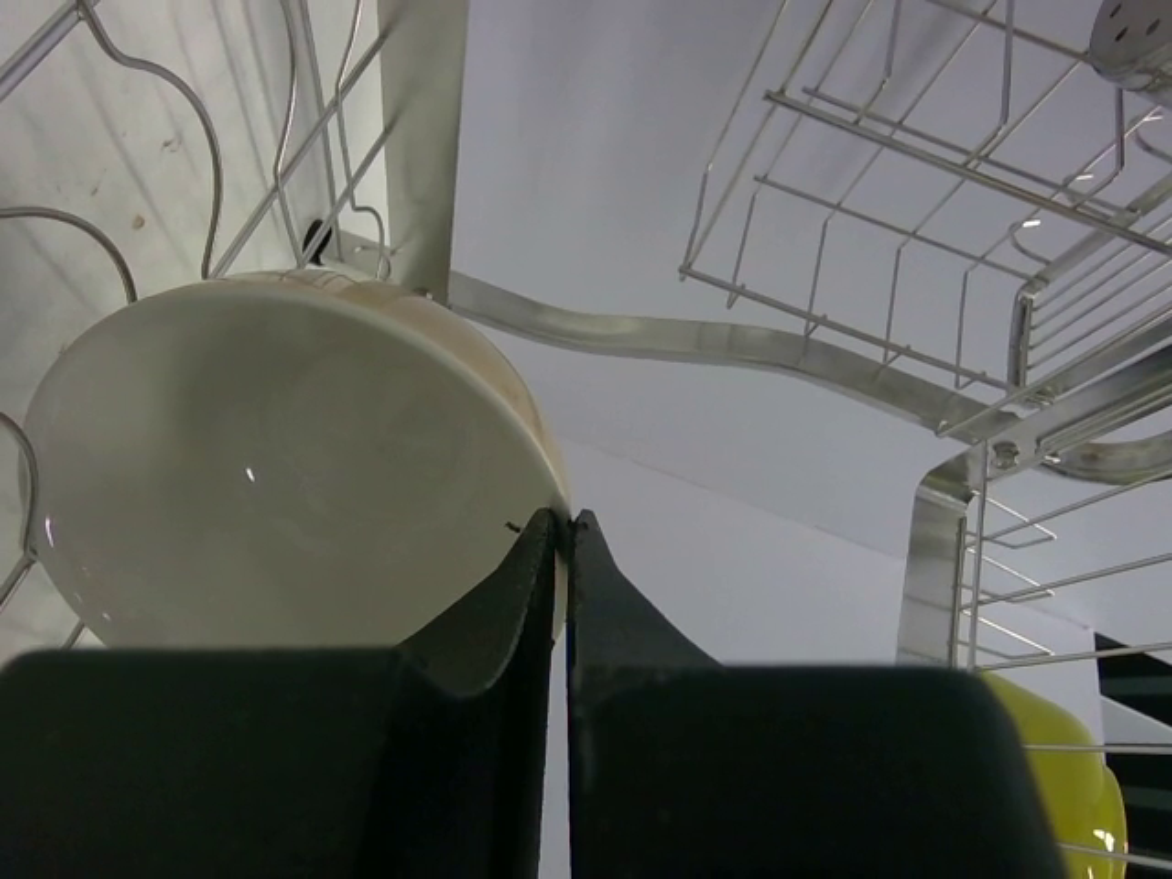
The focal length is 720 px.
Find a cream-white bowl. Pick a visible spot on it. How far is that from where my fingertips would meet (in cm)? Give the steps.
Where the fingertips would meet: pixel (557, 563), depth ≈ 14.8 cm
Cream-white bowl: pixel (299, 458), depth ≈ 19.5 cm
Forward = object depth - fingertip depth = 19.5 - 14.8 = 4.7 cm
Right of the fingertips ≈ -7.4 cm
Down from the fingertips ≈ -2.1 cm
Total distance = √(forward² + right² + down²) = √(4.7² + (-7.4)² + (-2.1)²) = 9.0 cm
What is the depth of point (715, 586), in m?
0.84
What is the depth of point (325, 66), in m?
0.29
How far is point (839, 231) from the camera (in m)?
0.39
